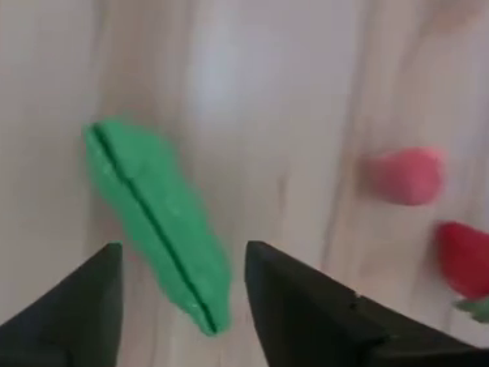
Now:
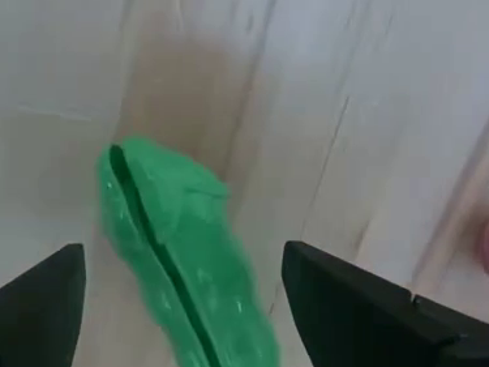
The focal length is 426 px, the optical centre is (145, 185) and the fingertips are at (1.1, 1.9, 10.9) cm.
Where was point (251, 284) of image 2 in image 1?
[204, 214]
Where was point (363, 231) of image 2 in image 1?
[285, 182]
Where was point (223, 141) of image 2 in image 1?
[171, 117]
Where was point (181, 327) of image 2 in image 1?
[162, 257]
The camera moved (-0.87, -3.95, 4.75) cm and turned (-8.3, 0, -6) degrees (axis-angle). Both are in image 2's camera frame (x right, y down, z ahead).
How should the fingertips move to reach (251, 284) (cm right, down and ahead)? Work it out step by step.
In image 1: (204, 214)
Lens distortion: small
With the camera's turn undone = (204, 214) rotated by (8.3, 0, 6) degrees = (204, 158)
Disparity in y = 158 − 284 = -126 px
Pixels from centre = 158 − 185 = -27 px
Depth = (focal length × move down − pixels from centre × move ahead) / disparity = (426 × (-3.95) − (-27) × 4.75) / (-126) = (-1682.7 − (-128.25)) / (-126) = -1554.45 / (-126) = 12.3 cm
Right of the camera = (x − centre x) × depth / focal length = (251 − 145) × 12.3 / 426 = 3.1 cm
Down from the camera = (y − centre y) × depth / focal length = (284 − 185) × 12.3 / 426 = 2.9 cm
Offset = (right, down, depth) − fingertips = (3.1, 2.9, 12.3) − (1.1, 1.9, 10.9) = (2.0, 1.0, 1.4) cm
If I closed now, would that point be between the fingertips? maybe
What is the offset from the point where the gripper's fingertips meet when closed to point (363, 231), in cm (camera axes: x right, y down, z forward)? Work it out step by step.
In image 1: (285, 182)
Lens distortion: small
With the camera's turn undone = (285, 182) rotated by (8.3, 0, 6) degrees = (289, 135)
Disparity in y = 135 − 231 = -96 px
Pixels from centre = 135 − 185 = -50 px
Depth = (focal length × move down − pixels from centre × move ahead) / disparity = (426 × (-3.95) − (-50) × 4.75) / (-96) = (-1682.7 − (-237.5)) / (-96) = -1445.2 / (-96) = 15.1 cm
Right of the camera = (x − centre x) × depth / focal length = (363 − 145) × 15.1 / 426 = 7.7 cm
Down from the camera = (y − centre y) × depth / focal length = (231 − 185) × 15.1 / 426 = 1.6 cm
Offset = (right, down, depth) − fingertips = (7.7, 1.6, 15.1) − (1.1, 1.9, 10.9) = (6.6, -0.3, 4.2) cm
If I closed now, would that point be between the fingertips? no
